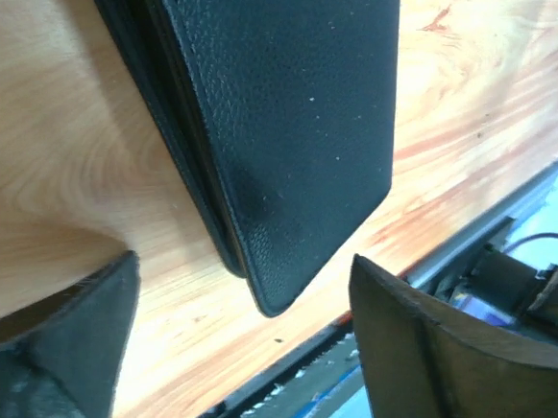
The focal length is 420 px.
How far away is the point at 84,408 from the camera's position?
93mm

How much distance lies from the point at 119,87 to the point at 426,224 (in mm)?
296

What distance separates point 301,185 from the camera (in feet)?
0.55

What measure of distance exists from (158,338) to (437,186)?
9.58 inches

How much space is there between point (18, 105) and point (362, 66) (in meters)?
0.12

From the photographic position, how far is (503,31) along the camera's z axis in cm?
28.6

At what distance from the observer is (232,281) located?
0.20 meters

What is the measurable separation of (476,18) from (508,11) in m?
0.04

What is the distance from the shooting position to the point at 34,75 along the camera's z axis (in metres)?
0.10

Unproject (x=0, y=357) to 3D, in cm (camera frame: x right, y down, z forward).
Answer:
(-4.3, 2.3, 6.0)

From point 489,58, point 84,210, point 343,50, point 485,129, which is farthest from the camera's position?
point 485,129

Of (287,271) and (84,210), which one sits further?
(287,271)

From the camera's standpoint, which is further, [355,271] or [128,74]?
[355,271]

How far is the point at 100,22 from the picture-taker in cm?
10.5

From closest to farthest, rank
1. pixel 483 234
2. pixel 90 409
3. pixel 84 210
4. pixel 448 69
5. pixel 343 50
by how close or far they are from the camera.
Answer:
pixel 90 409 → pixel 84 210 → pixel 343 50 → pixel 448 69 → pixel 483 234

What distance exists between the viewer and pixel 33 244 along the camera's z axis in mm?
118

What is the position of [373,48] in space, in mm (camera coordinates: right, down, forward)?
(37, -63, 167)

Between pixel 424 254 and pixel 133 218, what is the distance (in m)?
0.31

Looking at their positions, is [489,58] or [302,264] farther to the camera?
[489,58]

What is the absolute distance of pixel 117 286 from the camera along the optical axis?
11.7cm

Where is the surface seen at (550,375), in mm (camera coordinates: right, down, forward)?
(34, 21, 54)

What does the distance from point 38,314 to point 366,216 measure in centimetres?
18.2

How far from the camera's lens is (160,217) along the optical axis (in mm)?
148
